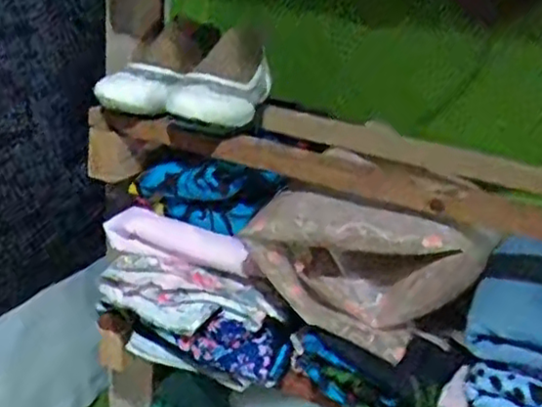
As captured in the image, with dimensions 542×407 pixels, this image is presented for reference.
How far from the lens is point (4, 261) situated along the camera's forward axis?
77.2 cm

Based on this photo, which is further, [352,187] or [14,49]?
[14,49]

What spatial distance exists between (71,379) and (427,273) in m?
0.586

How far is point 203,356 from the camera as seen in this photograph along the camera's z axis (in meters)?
0.712

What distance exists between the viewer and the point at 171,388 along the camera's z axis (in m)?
1.091

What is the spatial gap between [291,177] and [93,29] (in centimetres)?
31.6

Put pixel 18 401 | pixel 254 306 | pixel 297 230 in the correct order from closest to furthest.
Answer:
pixel 297 230 → pixel 254 306 → pixel 18 401

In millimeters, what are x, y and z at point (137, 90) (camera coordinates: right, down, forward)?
(-135, -114, 693)

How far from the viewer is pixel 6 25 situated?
2.374ft

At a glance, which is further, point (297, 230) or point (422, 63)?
point (422, 63)

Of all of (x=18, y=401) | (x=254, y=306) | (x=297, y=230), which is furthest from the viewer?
(x=18, y=401)

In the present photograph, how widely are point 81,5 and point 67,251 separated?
295 mm

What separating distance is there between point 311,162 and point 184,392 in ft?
1.848

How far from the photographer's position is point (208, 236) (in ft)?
2.460

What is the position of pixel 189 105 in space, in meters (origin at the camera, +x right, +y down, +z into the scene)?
(-0.078, -0.094, 0.658)

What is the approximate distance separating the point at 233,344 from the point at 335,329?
0.378ft

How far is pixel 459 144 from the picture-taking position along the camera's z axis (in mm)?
772

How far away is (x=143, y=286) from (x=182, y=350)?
8.0 cm

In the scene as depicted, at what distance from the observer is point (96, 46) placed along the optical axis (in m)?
0.816

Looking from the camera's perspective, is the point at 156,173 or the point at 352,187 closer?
the point at 352,187

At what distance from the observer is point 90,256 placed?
2.845 ft

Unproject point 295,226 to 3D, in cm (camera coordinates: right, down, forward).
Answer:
(2.2, 2.1, 62.4)

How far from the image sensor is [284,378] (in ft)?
2.448
